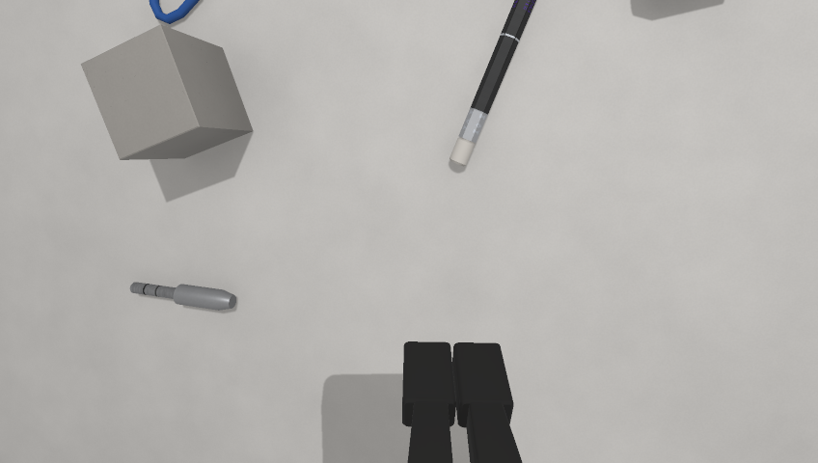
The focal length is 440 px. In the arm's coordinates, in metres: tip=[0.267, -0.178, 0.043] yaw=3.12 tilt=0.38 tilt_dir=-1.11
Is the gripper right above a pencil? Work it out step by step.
Pencil: at (492, 80)
Where the gripper would land: (473, 247)
Error right in the picture ≈ 0.004 m
Error up in the picture ≈ 0.076 m
Picture right, in the arm's axes = (cos(yaw), sin(yaw)) = (cos(3.12), sin(3.12)) = (-1.000, 0.022)
Picture up, in the arm's axes = (-sin(yaw), cos(yaw)) = (-0.022, -1.000)
Move = error right * picture right + error up * picture up = 0.004 * (-1.000, 0.022) + 0.076 * (-0.022, -1.000) = (-0.006, -0.076) m
Goal = tip + move = (0.267, -0.178) + (-0.006, -0.076) = (0.261, -0.254) m
Distance to move = sqrt((-0.006)^2 + (-0.076)^2) = 0.076 m
Lined up (within 0.02 m)? 0.076 >= 0.02, so no
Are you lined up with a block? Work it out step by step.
Block: at (166, 95)
Where the gripper would land: (473, 247)
Error right in the picture ≈ -0.128 m
Error up in the picture ≈ 0.066 m
Picture right, in the arm's axes = (cos(yaw), sin(yaw)) = (cos(3.12), sin(3.12)) = (-1.000, 0.022)
Picture up, in the arm's axes = (-sin(yaw), cos(yaw)) = (-0.022, -1.000)
Move = error right * picture right + error up * picture up = -0.128 * (-1.000, 0.022) + 0.066 * (-0.022, -1.000) = (0.127, -0.069) m
Goal = tip + move = (0.267, -0.178) + (0.127, -0.069) = (0.394, -0.247) m
Distance to move = sqrt(0.127^2 + (-0.069)^2) = 0.145 m
Lined up (within 0.02 m)? 0.145 >= 0.02, so no
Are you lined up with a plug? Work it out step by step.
Plug: at (189, 295)
Where the gripper would land: (473, 247)
Error right in the picture ≈ -0.149 m
Error up in the picture ≈ -0.033 m
Picture right, in the arm's axes = (cos(yaw), sin(yaw)) = (cos(3.12), sin(3.12)) = (-1.000, 0.022)
Picture up, in the arm's axes = (-sin(yaw), cos(yaw)) = (-0.022, -1.000)
Move = error right * picture right + error up * picture up = -0.149 * (-1.000, 0.022) + (-0.033) * (-0.022, -1.000) = (0.150, 0.030) m
Goal = tip + move = (0.267, -0.178) + (0.150, 0.030) = (0.417, -0.148) m
Distance to move = sqrt(0.150^2 + 0.030^2) = 0.153 m
Lined up (within 0.02 m)? 0.153 >= 0.02, so no
